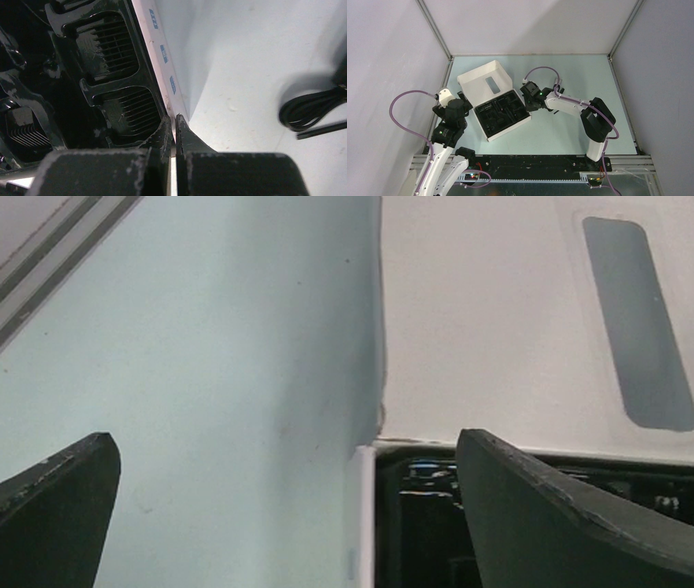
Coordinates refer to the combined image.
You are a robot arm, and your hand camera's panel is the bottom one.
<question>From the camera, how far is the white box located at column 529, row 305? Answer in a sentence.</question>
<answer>It's about 36.5 cm away.</answer>
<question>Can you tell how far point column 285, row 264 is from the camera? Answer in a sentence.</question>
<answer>The depth is 39.8 cm.</answer>
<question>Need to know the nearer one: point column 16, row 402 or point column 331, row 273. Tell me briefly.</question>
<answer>Closer: point column 16, row 402</answer>
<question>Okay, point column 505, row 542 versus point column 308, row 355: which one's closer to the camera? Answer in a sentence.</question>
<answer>I'd say point column 505, row 542.</answer>
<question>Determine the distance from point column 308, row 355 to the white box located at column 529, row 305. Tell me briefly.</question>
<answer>About 13.9 cm, straight-line.</answer>
